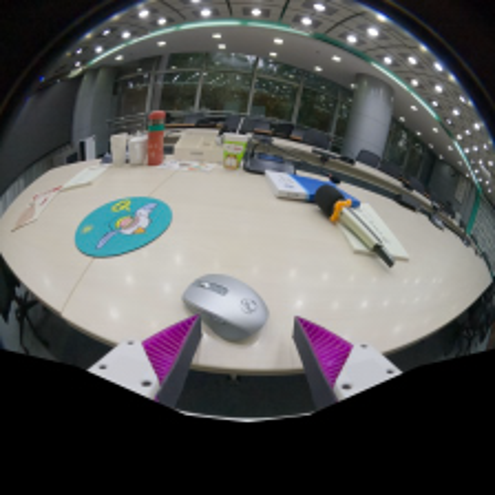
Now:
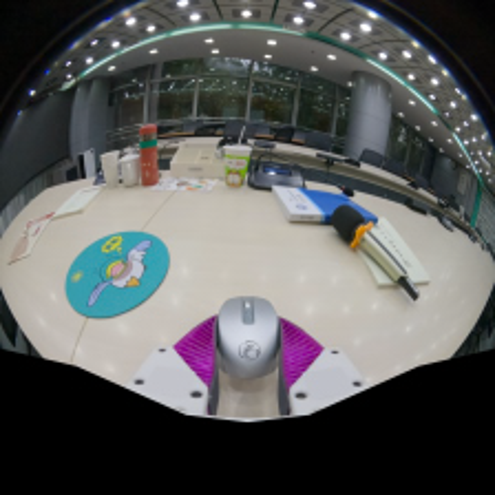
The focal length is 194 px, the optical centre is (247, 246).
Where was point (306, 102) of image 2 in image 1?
[308, 101]
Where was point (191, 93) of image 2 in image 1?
[194, 86]
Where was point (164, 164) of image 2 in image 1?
[167, 150]
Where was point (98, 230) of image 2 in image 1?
[107, 197]
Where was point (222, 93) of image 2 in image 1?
[224, 88]
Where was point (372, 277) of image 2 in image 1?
[348, 244]
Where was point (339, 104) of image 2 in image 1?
[340, 105]
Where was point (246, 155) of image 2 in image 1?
[243, 142]
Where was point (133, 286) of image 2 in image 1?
[139, 233]
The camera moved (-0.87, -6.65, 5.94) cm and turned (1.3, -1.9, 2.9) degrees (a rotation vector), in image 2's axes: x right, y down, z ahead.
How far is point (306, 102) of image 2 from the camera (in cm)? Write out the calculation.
In image 1: (308, 101)
Lens distortion: too large to triangulate
Depth by eye ~ 406.3 cm
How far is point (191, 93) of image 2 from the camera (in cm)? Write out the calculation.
In image 1: (194, 86)
Lens distortion: too large to triangulate
Depth by eye ~ 364.2 cm
